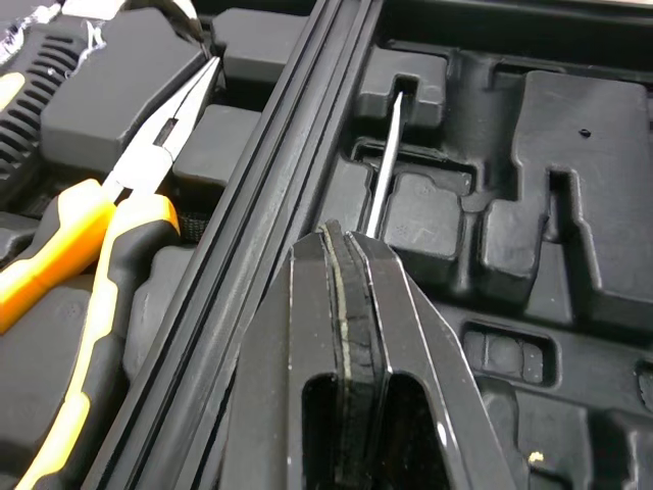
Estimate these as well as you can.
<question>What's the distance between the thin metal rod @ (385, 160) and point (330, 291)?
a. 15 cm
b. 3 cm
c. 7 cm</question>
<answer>c</answer>
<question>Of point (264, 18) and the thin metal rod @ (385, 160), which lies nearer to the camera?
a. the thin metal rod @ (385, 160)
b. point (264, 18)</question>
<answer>a</answer>
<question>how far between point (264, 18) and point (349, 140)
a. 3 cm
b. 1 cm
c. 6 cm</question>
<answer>c</answer>
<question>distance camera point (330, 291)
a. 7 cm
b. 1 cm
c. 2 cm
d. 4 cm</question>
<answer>a</answer>
